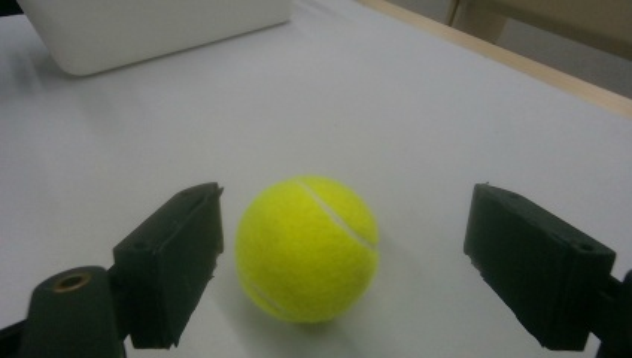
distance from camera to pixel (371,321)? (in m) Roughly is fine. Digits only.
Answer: 0.17
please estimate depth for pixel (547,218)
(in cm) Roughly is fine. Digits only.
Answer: 8
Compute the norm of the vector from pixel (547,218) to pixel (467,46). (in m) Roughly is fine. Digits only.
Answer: 0.44
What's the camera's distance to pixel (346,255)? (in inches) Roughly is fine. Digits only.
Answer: 5
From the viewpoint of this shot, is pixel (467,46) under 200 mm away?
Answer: no
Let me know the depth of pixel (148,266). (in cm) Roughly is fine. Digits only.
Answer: 6
